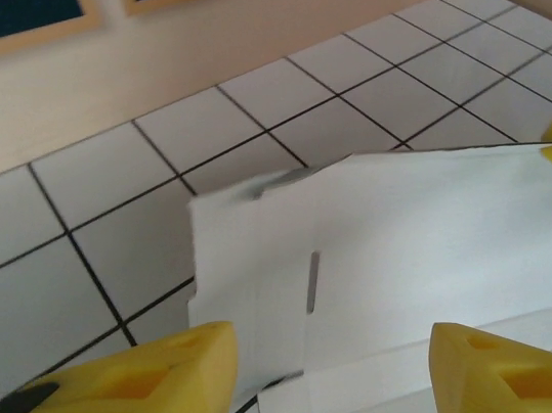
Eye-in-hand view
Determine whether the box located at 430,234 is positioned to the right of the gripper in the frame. Yes
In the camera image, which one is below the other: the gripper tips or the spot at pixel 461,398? The spot at pixel 461,398
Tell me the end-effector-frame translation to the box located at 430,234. Right: 5.4 centimeters, down: 4.2 centimeters and forward: 11.5 centimeters
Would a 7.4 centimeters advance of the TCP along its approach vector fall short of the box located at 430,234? Yes
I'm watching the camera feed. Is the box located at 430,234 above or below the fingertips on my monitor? Above
